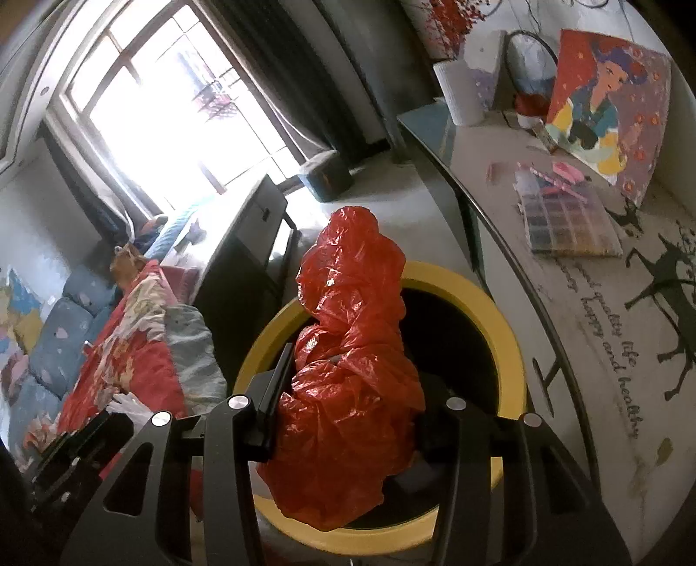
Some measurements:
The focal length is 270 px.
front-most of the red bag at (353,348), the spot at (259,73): the red bag at (353,348)
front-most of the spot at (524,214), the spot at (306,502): the spot at (306,502)
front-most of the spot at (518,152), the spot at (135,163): the spot at (518,152)
